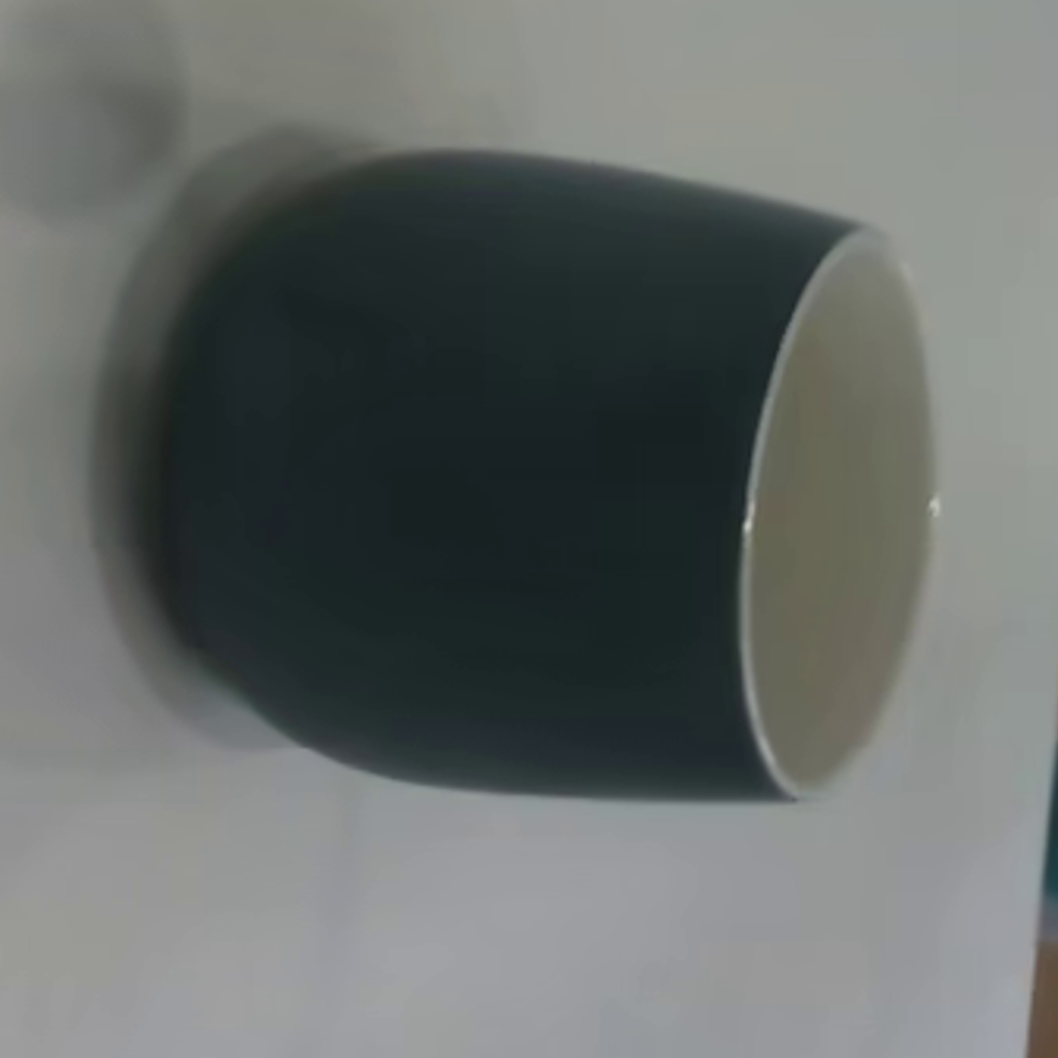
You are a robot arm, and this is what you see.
Operator: Is the rounded dark blue-grey mug more than 0.2m wide, edge to edge?
Robot: No.
